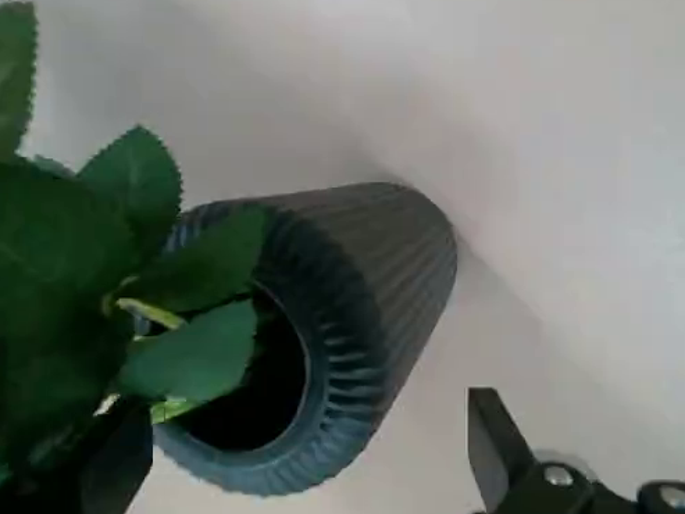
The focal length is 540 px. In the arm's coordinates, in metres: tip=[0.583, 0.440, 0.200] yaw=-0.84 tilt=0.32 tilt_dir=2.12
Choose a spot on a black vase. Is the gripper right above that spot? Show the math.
Black vase: pixel (356, 274)
Going straight down, the gripper lands at: (344, 360)
Error right in the picture ≈ 0.001 m
Error up in the picture ≈ 0.027 m
Picture right, in the arm's axes = (cos(yaw), sin(yaw)) = (cos(-0.84), sin(-0.84)) = (0.667, -0.745)
Picture up, in the arm's axes = (-sin(yaw), cos(yaw)) = (0.745, 0.667)
Move = error right · picture right + error up · picture up = 0.001 · (0.667, -0.745) + 0.027 · (0.745, 0.667) = (0.021, 0.017) m
Target = tip + move = (0.583, 0.440) + (0.021, 0.017) = (0.604, 0.457) m
Distance to move = √(0.021² + 0.017²) = 0.027 m
Lined up (within 0.02 m)? 0.027 ≥ 0.02, so no
